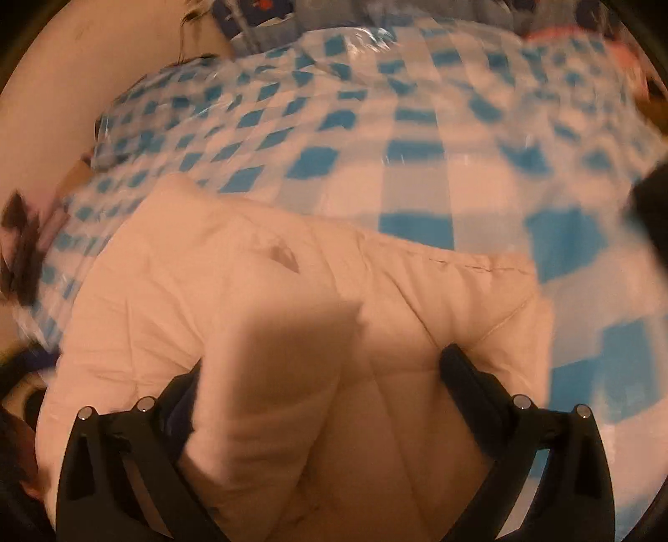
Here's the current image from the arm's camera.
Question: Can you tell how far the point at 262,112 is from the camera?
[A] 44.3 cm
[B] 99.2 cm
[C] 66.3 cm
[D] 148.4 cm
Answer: A

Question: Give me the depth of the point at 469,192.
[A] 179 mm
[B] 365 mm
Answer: A

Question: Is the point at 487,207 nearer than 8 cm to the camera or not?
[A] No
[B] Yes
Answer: A

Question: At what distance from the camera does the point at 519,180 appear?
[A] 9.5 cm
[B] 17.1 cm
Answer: B

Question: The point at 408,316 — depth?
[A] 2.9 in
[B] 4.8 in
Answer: B

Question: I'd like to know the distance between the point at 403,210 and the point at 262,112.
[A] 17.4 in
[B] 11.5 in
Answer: A

